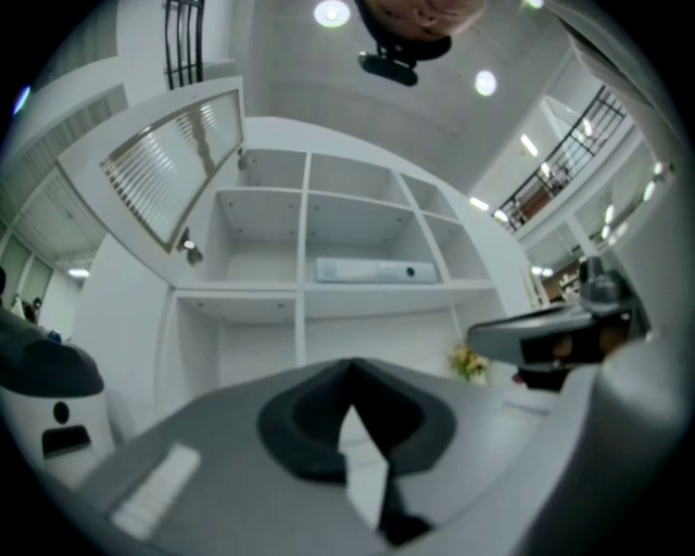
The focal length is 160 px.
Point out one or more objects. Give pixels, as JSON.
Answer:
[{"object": "slatted panel", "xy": [178, 163]}, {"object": "small metal fitting", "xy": [192, 252]}]

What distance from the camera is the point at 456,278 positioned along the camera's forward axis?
2.241 ft

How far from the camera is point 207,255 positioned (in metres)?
0.372

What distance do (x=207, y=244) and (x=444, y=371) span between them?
0.923 metres

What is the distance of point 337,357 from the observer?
1.575ft

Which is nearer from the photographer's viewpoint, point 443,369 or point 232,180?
point 232,180

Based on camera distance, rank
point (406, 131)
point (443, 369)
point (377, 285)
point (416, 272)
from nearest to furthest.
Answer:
point (377, 285) → point (416, 272) → point (443, 369) → point (406, 131)

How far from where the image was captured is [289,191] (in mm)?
440

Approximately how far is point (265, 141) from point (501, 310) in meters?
1.885

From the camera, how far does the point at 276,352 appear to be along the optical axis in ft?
1.439

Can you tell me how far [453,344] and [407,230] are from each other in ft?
1.740

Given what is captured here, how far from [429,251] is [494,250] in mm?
1304

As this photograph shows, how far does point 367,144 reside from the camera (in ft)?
4.990

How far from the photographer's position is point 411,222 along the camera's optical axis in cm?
57.9

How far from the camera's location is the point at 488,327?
111mm

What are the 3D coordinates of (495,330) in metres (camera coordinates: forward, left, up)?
(0.095, -0.110, -0.039)

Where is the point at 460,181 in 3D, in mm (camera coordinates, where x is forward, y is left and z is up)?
(4276, -3636, 3158)

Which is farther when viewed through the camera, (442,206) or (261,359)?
(442,206)
